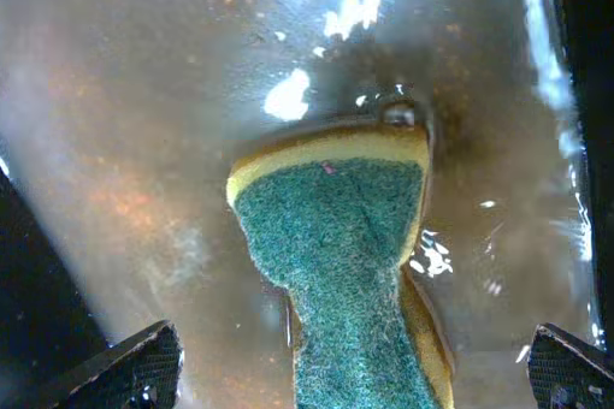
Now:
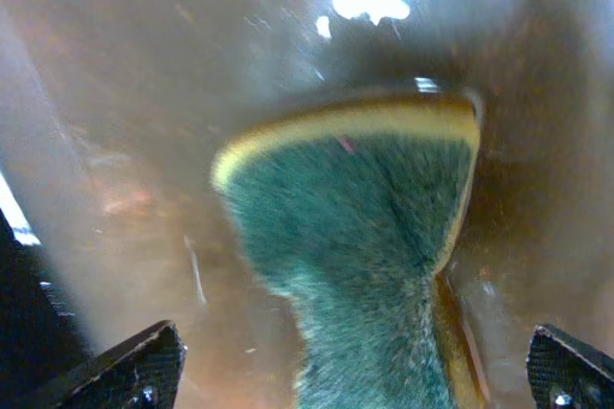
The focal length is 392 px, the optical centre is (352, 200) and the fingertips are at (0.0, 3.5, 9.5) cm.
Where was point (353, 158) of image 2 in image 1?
[333, 178]
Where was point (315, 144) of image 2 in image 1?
[304, 168]
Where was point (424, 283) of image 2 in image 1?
[392, 272]
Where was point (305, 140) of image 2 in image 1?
[296, 164]
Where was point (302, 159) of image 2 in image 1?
[295, 179]
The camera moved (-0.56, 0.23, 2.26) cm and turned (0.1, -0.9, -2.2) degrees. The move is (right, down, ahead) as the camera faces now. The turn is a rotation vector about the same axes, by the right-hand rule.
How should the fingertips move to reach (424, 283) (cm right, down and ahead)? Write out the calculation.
In image 1: (392, 272)
Lens distortion: small
With the camera's turn undone = (392, 272) rotated by (-0.1, 0.9, 2.2) degrees = (395, 274)
Shift in x = 395 - 424 = -29 px
Pixels from centre = 395 - 352 = 43 px
Depth = (focal length * move right - pixels from centre * move ahead) / shift = (392 * (-0.56) - 43 * 2.26) / (-29) = (-219.52 - 97.18) / (-29) = -316.7 / (-29) = 10.9 cm
Right of the camera = (x - centre x) * depth / focal length = (424 - 352) * 10.9 / 392 = 2.0 cm
Down from the camera = (y - centre y) * depth / focal length = (283 - 200) * 10.9 / 392 = 2.3 cm
From the fingertips = (right, down, depth) - fingertips = (2.0, 2.3, 10.9) - (0.0, 3.5, 9.5) = (2.0, -1.2, 1.4) cm
Between the fingers? no
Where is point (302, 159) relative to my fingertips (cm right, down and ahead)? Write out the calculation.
In image 1: (295, 179)
Lens distortion: small, but the parallax is too slight for a reliable depth
Depth by eye ~ 9.7 cm
Right of the camera = (x - centre x) * depth / focal length = (302 - 352) * 9.7 / 392 = -1.2 cm
Down from the camera = (y - centre y) * depth / focal length = (159 - 200) * 9.7 / 392 = -1.0 cm
From the fingertips = (right, down, depth) - fingertips = (-1.2, -1.0, 9.7) - (0.0, 3.5, 9.5) = (-1.2, -4.5, 0.2) cm
Between the fingers? no
